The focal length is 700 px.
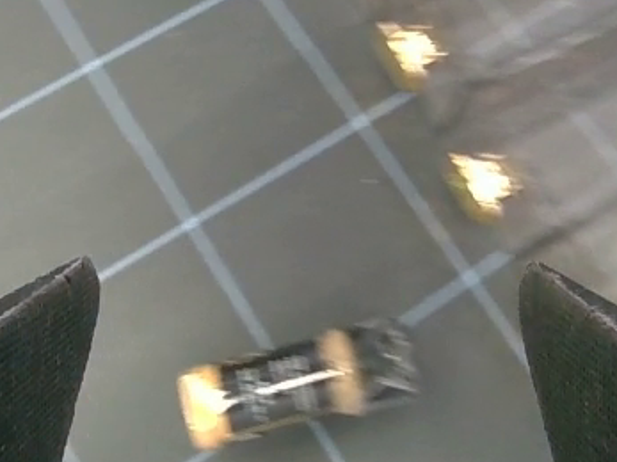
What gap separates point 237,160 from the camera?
379 mm

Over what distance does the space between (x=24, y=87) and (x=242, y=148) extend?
12.7cm

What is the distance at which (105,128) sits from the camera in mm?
381

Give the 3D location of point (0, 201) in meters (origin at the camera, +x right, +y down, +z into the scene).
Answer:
(-0.163, -0.016, 0.371)

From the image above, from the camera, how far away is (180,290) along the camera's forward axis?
0.363 metres

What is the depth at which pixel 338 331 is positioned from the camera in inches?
13.13

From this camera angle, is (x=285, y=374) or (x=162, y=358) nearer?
(x=285, y=374)

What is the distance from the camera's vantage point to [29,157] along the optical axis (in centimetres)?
37.7

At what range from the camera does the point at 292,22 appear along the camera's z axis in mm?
399

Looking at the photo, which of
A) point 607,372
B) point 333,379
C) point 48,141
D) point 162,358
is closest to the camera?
point 607,372

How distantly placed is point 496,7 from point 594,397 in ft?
1.115

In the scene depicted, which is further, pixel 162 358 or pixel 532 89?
pixel 532 89

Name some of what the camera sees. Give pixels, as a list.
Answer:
- clear plastic compartment rack [601,2]

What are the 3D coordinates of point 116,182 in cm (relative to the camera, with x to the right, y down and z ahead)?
(-10.3, -2.7, 37.5)

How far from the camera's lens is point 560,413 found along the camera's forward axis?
0.418ft

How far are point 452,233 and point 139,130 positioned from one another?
179 mm

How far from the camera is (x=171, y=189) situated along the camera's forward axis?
1.230ft

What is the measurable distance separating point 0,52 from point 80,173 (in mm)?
88
